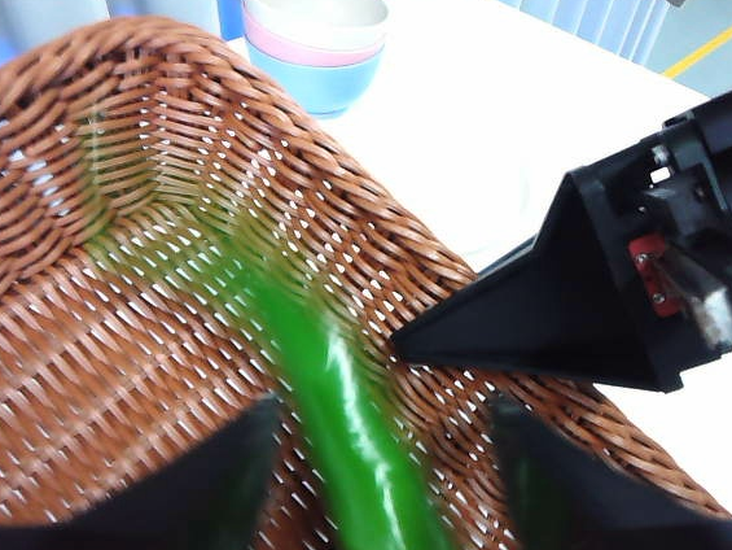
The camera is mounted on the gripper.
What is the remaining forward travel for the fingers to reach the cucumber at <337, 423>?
Approx. 8.6 centimeters.
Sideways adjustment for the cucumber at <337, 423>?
1.8 centimeters left, approximately.
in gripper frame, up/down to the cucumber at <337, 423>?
5.9 centimeters down in the tool frame.
